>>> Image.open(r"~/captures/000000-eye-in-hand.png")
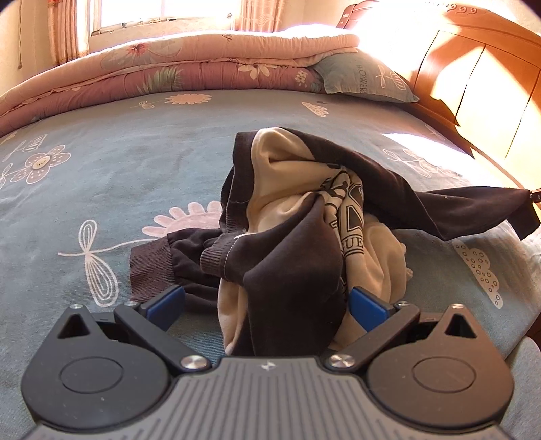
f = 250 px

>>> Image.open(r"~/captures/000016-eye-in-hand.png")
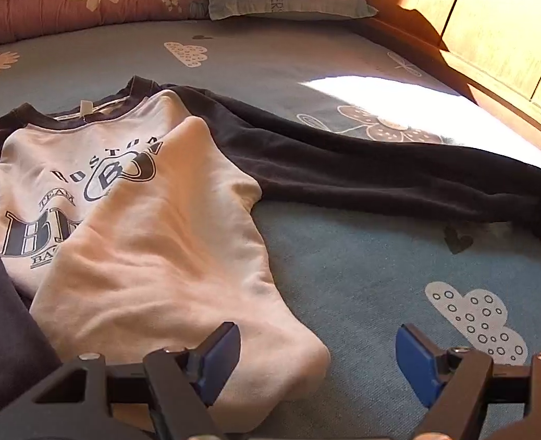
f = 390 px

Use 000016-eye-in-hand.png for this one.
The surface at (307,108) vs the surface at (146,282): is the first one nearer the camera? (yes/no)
No

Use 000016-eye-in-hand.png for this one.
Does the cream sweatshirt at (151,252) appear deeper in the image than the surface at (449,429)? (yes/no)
Yes

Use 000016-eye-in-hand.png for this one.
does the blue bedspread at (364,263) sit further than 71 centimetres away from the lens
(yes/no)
No

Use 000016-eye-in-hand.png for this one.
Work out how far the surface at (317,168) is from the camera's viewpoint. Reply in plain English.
I'd estimate 39.7 centimetres.

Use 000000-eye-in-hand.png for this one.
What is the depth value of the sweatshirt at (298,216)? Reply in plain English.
The camera is 16.3 centimetres from the sweatshirt at (298,216).

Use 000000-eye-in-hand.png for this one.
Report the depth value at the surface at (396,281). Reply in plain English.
Looks like 21.6 centimetres.

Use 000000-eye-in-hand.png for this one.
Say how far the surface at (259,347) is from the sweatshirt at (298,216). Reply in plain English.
Close to 8.9 centimetres.

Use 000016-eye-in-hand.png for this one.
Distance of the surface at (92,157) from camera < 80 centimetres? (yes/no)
Yes

